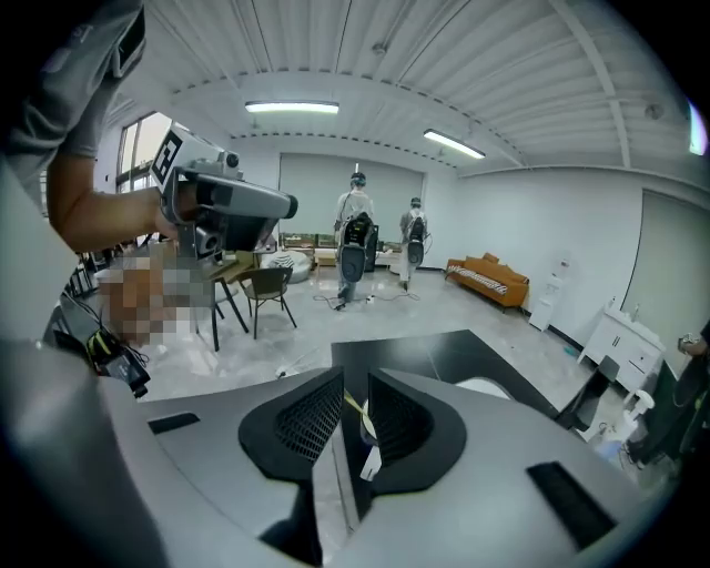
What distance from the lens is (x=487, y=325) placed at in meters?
2.02

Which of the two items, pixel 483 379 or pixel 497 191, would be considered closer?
pixel 483 379

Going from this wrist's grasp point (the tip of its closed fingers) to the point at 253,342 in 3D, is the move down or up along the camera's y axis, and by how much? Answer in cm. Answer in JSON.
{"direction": "down", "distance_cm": 48.4}

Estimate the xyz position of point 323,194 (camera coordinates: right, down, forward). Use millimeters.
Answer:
(-766, -2120, 3577)

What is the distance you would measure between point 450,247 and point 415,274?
1.52 m

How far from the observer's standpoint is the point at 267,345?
4.574ft

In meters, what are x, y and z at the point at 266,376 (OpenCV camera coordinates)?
(-0.678, 0.689, 1.092)

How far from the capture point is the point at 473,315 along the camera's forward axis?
7.506 feet

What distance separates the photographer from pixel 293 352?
4.519 ft

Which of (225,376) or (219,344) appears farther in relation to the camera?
(219,344)

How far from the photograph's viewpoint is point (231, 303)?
127.8cm

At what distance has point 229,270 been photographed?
2.89 meters

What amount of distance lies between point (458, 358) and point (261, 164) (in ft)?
14.93

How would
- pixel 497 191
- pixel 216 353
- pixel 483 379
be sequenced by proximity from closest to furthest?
pixel 483 379, pixel 216 353, pixel 497 191

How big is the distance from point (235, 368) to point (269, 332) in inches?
20.63

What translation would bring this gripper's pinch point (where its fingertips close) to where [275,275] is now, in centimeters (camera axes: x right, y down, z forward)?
(-70.6, -14.2, 129.0)

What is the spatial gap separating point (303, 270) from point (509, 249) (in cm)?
420.0

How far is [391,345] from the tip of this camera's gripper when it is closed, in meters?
0.38

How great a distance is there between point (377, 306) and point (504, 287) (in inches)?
90.45

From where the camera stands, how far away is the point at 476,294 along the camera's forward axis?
3112 mm

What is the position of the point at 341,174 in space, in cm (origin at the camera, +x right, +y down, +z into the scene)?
(-35.3, -258.5, 347.0)

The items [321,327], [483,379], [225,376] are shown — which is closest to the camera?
[483,379]

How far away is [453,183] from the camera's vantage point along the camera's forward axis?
3816 mm

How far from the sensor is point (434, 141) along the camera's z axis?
100.96 inches

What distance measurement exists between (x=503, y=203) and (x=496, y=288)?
6.508ft

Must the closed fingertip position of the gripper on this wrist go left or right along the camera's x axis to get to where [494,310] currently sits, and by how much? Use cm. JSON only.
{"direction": "right", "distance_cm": 246.2}

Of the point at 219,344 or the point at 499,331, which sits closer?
the point at 219,344
